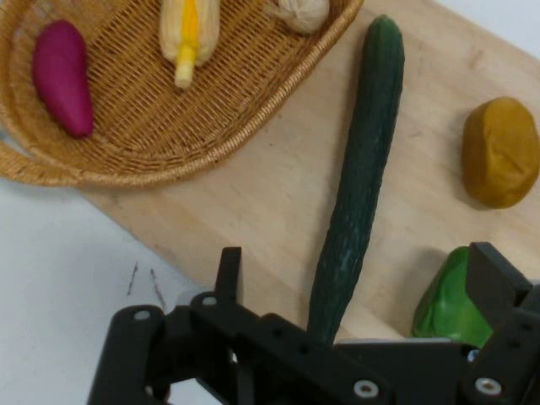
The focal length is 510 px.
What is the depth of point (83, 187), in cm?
47.6
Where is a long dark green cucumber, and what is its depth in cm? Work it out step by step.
Position in the image: (358, 177)
Endpoints: (340, 176), (381, 184)
Span in the image = √((381 − 340)² + (184 − 176)²) = 42 px
Real span ≈ 3.4 cm
Distance from the camera = focal length × real span / span in the image = 510 × 3.4 / 42 = 41.3 cm
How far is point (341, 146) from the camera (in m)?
0.47
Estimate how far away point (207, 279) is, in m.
0.44
